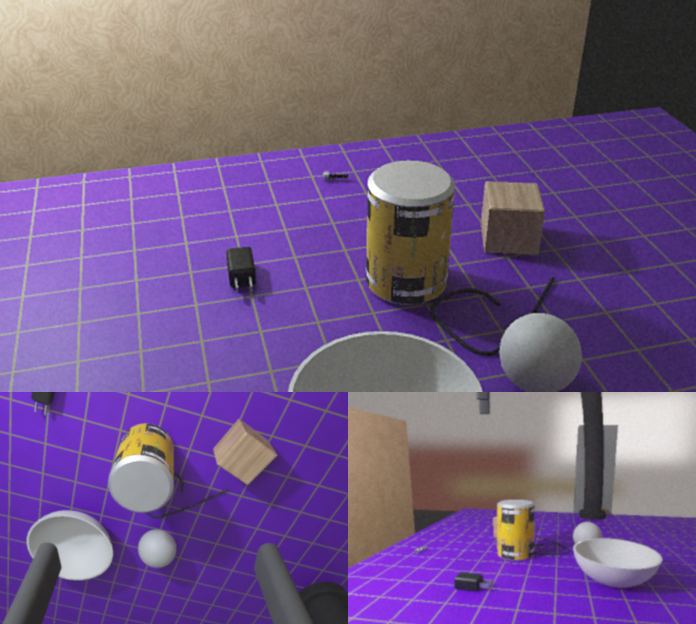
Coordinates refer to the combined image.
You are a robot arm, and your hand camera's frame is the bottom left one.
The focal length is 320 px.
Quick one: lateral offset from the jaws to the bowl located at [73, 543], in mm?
142 mm left

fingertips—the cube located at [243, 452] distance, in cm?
about 26.1 cm

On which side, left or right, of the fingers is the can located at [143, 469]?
left

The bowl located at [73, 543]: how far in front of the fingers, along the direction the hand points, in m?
about 0.293 m

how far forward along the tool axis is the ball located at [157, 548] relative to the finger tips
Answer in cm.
about 23.7 cm

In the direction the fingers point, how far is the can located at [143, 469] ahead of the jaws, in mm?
about 181 mm

